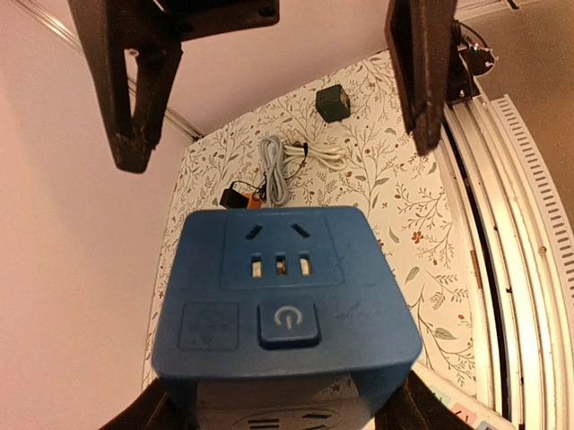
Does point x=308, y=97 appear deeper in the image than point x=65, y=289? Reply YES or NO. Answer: YES
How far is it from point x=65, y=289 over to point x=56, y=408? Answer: 0.26 m
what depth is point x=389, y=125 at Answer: 0.54 m
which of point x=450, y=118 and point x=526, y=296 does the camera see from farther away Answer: point x=450, y=118
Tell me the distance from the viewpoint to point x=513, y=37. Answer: 0.45 m
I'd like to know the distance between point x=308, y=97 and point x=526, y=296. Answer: 0.63 m
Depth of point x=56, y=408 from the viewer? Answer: 0.42 m
